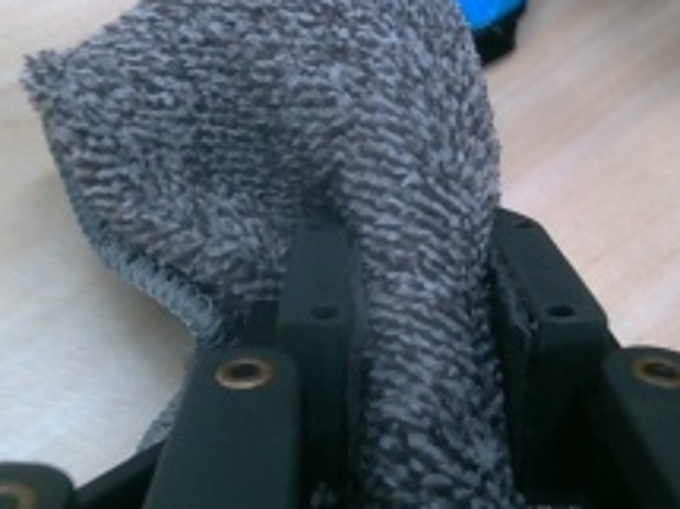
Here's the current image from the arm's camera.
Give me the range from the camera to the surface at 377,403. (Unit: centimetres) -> 7.5 centimetres
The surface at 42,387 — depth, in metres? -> 0.119 metres
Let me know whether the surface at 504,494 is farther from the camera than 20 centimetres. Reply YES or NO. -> NO
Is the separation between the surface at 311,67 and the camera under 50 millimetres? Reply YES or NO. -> NO
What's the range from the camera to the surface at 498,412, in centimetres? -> 7.8 centimetres
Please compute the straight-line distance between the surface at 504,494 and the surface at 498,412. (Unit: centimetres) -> 0.9 centimetres
